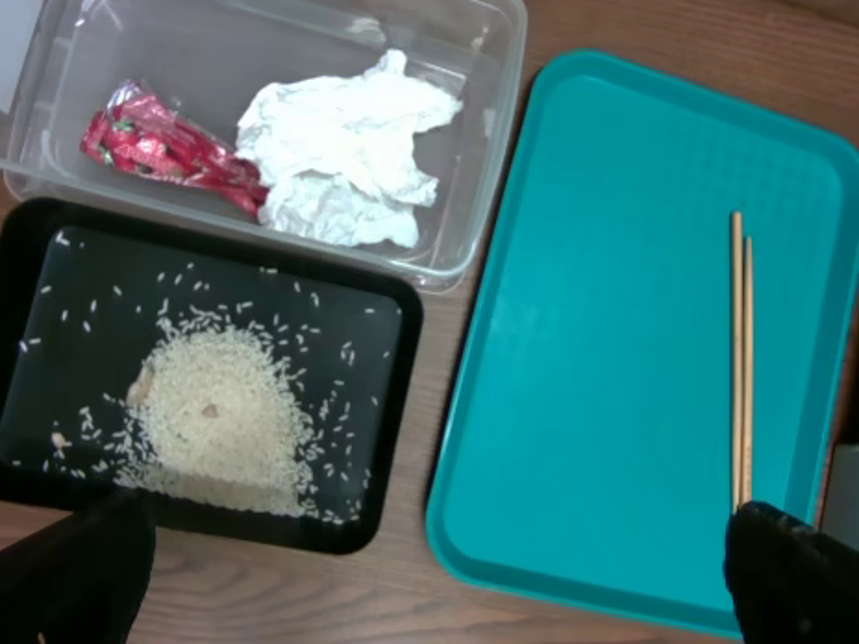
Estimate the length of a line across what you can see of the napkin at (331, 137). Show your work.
True span ≈ 12.1 cm
Endpoints: (244, 114), (415, 161)
Span in pixels = √((415 - 244)² + (161 - 114)²) = 177 px
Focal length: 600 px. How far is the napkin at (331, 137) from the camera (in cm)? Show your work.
Distance = focal length · true span / span in pixels = 600 · 12.1 / 177 = 41.0 cm
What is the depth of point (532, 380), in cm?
45.8
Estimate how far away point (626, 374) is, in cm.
47.0
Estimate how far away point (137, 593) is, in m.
0.092
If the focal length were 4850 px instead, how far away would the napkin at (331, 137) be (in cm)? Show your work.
Distance = focal length · true span / span in pixels = 4850 · 12.1 / 177 = 331.6 cm
